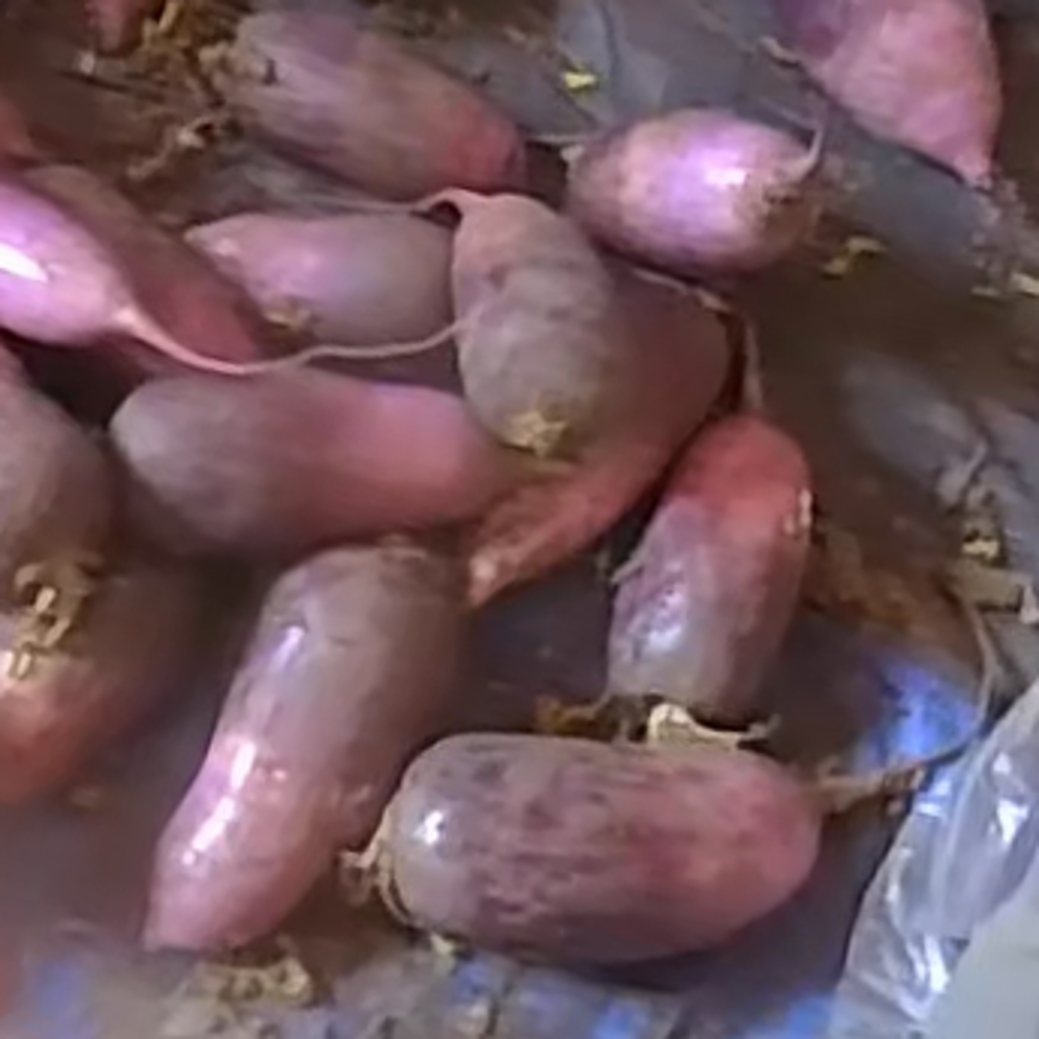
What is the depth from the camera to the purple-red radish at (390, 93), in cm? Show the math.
Opposite edges: (233, 33), (525, 187)
True span parallel to the image plane ≈ 14.4 cm
Apparent span = sqrt((525 - 233)^2 + (187 - 33)^2) = 330 px
Focal length ≈ 1850 px
Distance from the camera = focal length * true span / apparent span = 1850 * 14.4 / 330 = 80.7 cm
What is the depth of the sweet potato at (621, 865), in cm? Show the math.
Opposite edges: (369, 847), (816, 863)
True span parallel to the image plane ≈ 16.8 cm
Apparent span = sqrt((816 - 369)^2 + (863 - 847)^2) = 447 px
Distance from the camera = focal length * true span / apparent span = 1850 * 16.8 / 447 = 69.5 cm
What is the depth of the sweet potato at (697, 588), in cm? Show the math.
Opposite edges: (753, 412), (653, 708)
True span parallel to the image plane ≈ 12.5 cm
Apparent span = sqrt((753 - 653)^2 + (708 - 412)^2) = 312 px
Distance from the camera = focal length * true span / apparent span = 1850 * 12.5 / 312 = 74.1 cm
